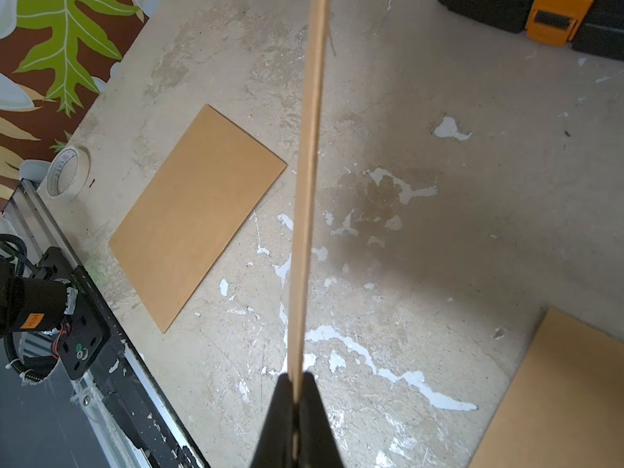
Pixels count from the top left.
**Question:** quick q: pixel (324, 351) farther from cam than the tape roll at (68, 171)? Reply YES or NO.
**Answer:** NO

